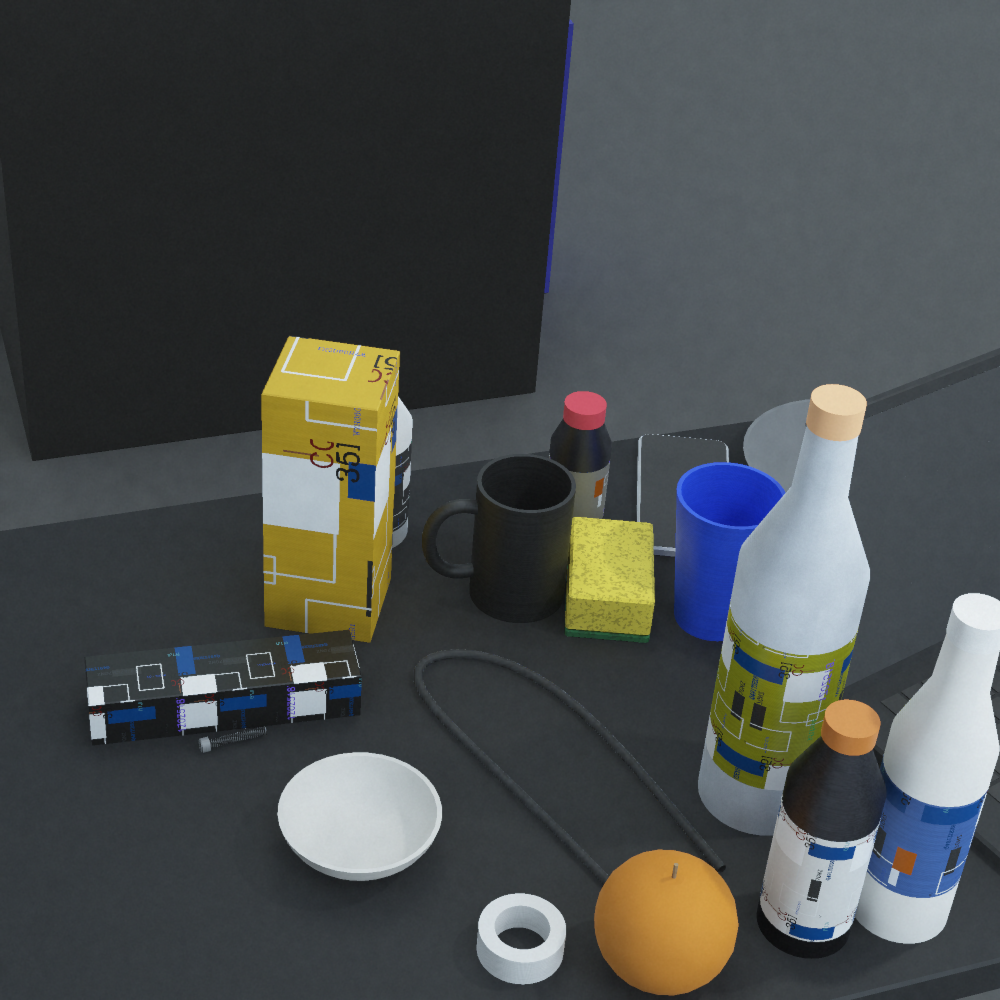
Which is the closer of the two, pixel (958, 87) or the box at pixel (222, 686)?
It's the box at pixel (222, 686).
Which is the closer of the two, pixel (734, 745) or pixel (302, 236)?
It's pixel (734, 745).
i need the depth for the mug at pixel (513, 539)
The camera is 1.276 metres from the mug at pixel (513, 539).
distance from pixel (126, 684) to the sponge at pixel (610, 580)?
~0.337 metres
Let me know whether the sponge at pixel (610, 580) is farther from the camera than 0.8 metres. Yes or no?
Yes
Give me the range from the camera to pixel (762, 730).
Close to 1.123 metres.
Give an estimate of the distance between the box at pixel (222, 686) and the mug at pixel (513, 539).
Straight line: 0.221 metres.
